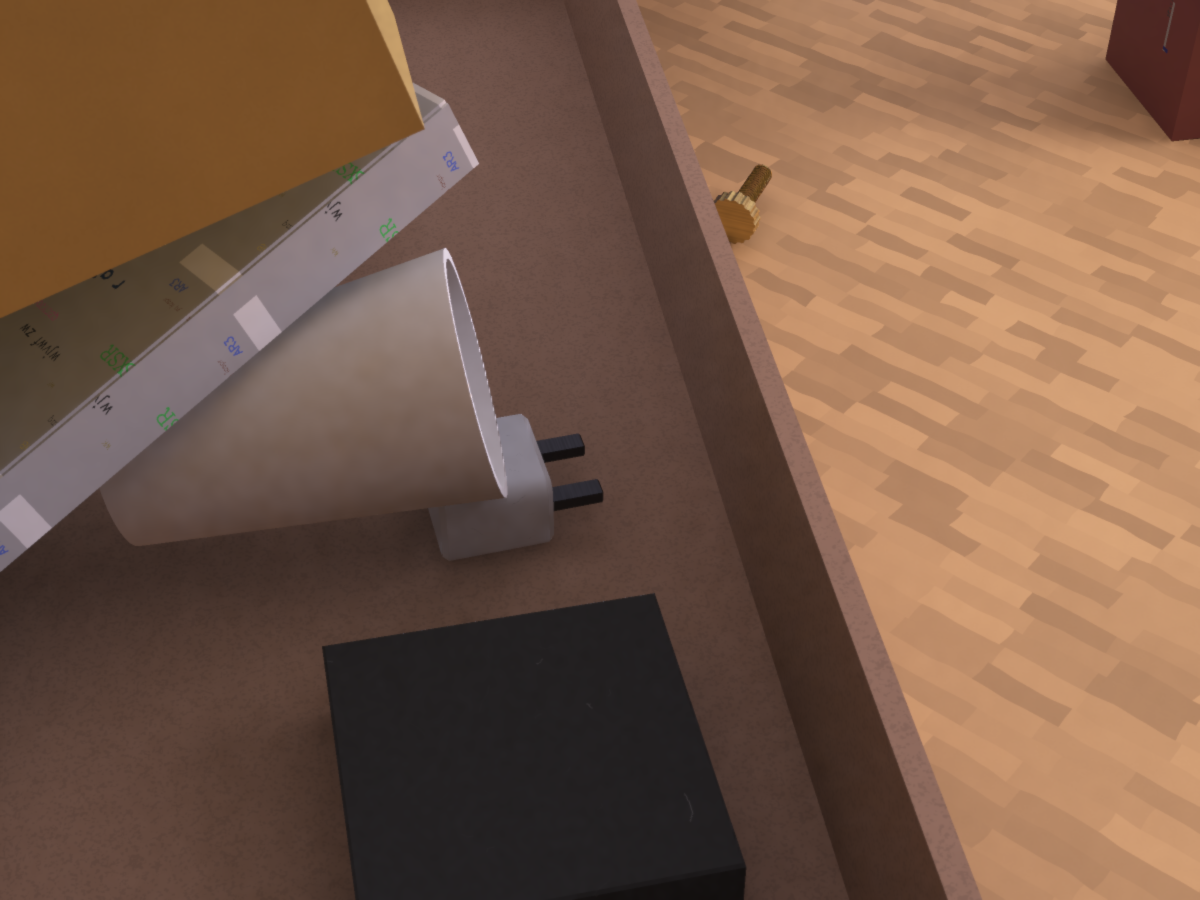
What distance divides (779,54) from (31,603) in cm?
41.2

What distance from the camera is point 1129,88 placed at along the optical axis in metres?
0.742

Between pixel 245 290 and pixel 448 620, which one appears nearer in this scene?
pixel 245 290

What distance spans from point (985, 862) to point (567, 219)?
0.310 metres

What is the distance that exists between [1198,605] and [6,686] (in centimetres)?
34.2

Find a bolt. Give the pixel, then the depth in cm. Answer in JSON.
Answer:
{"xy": [743, 206], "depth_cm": 64.7}

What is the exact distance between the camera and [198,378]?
1.513ft

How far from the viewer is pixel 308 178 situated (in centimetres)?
34.2

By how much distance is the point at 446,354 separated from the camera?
46.3cm

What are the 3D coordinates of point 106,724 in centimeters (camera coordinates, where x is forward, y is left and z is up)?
(48.2, 13.5, -7.5)

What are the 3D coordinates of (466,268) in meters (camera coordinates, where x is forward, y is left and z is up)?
(0.643, 0.049, 0.066)

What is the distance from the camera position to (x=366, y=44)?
0.335 metres

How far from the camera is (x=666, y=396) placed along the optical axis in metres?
0.587

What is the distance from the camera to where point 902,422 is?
0.581 meters

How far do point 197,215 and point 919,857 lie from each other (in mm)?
197

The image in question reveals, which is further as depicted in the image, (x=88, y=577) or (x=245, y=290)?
(x=88, y=577)

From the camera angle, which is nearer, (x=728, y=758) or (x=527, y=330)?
(x=728, y=758)

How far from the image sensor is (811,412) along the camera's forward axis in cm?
58.5
